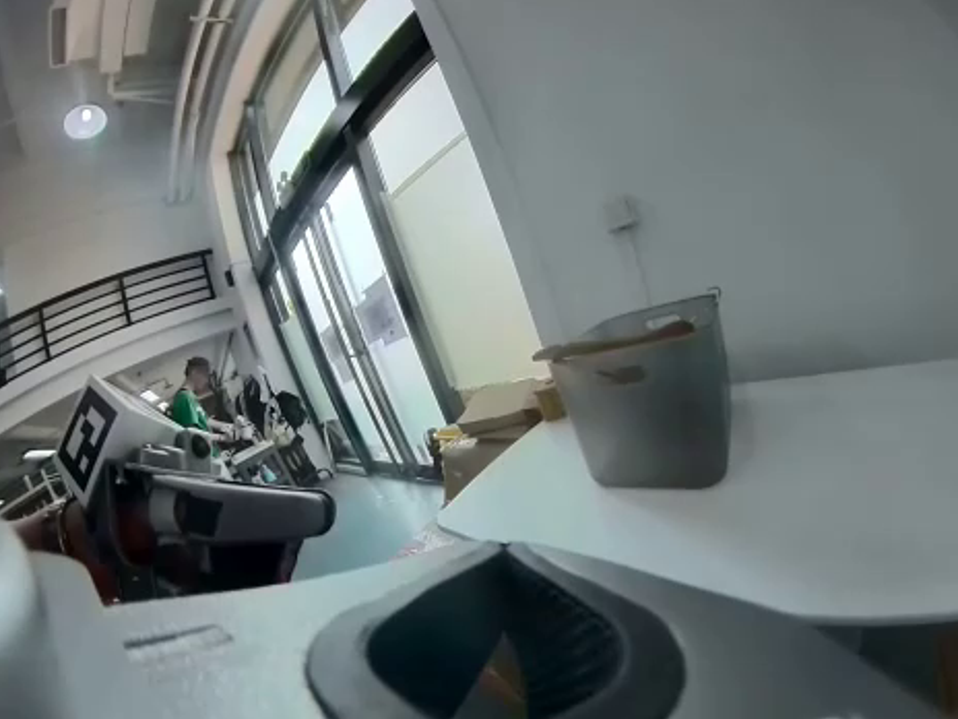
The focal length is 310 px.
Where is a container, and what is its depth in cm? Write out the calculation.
Pixel: (649, 408)
Endpoints: (568, 409), (728, 387)
Apparent size = sqrt((728 - 568)^2 + (409 - 387)^2) = 162 px
Actual size: about 23.1 cm
Depth = focal length * actual size / apparent size = 310 * 23.1 / 162 = 44.2 cm
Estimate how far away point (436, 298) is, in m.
1.747
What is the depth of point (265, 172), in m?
2.393
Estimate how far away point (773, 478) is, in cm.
35.7
